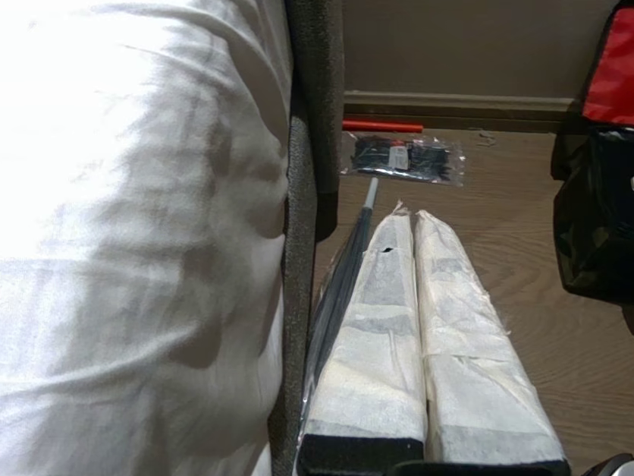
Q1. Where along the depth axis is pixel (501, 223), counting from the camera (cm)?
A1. 83.1

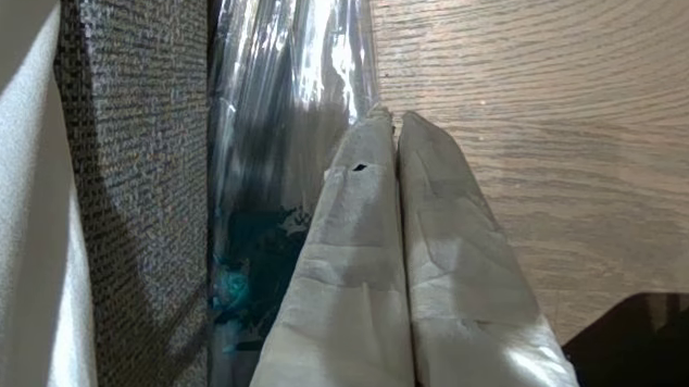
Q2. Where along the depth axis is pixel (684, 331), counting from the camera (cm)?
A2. 56.6

